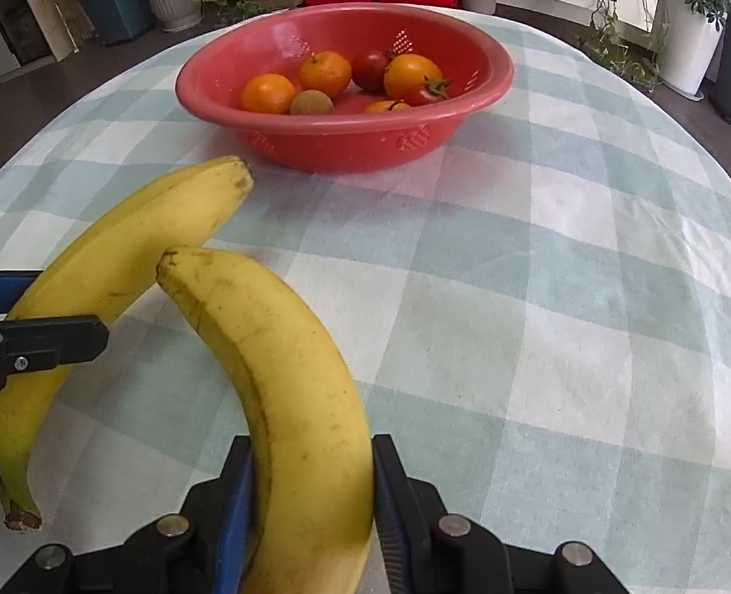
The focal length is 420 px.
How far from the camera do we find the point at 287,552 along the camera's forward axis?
8.1cm

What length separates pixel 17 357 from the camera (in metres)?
0.096

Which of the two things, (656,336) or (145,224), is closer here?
(145,224)

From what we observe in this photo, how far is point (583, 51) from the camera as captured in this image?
1397 mm

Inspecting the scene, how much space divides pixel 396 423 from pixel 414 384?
16mm

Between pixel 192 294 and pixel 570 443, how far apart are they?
14.1 cm

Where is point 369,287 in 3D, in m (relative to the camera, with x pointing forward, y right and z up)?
(0.178, 0.002, 0.004)

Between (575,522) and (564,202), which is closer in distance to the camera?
(575,522)

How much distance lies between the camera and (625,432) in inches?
5.42

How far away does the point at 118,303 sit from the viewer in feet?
0.443

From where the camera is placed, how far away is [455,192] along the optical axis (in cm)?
21.2

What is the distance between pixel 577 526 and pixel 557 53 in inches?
16.10

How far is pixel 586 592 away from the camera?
0.173 feet

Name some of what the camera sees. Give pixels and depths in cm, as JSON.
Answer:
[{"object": "green-and-white checked cloth", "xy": [582, 312], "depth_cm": 16.9}, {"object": "long banana", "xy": [118, 271], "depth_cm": 13.1}, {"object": "bowl", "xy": [344, 142], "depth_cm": 18.1}]

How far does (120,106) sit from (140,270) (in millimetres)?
276

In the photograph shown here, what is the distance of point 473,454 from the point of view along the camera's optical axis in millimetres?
137

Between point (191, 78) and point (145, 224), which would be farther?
point (191, 78)

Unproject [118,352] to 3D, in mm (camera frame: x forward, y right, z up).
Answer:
(163, -110, -23)
